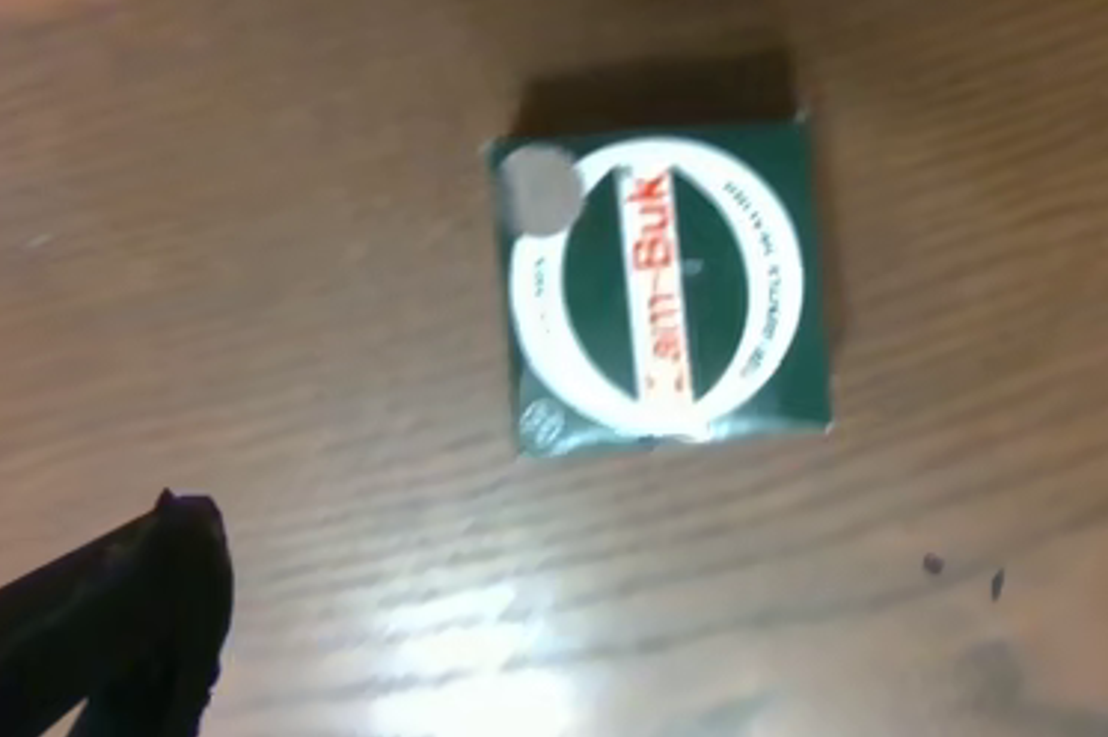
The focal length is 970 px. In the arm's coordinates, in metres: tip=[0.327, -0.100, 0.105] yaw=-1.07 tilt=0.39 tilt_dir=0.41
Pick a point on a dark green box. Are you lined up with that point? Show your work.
Dark green box: at (660, 265)
Spot straight below the gripper: (685, 392)
Gap right in the image ~ -0.005 m
Gap up in the image ~ 0.023 m
Image right, in the arm's axes = (cos(yaw), sin(yaw)) = (cos(-1.07), sin(-1.07)) = (0.480, -0.877)
Image up, in the arm's axes = (-sin(yaw), cos(yaw)) = (0.877, 0.480)
Move = gap right * image right + gap up * image up = -0.005 * (0.480, -0.877) + 0.023 * (0.877, 0.480) = (0.018, 0.015) m
Goal = tip + move = (0.327, -0.100) + (0.018, 0.015) = (0.345, -0.085) m
Length of the move = sqrt(0.018**2 + 0.015**2) = 0.023 m
Lined up (within 0.02 m)? 0.023 >= 0.02, so no
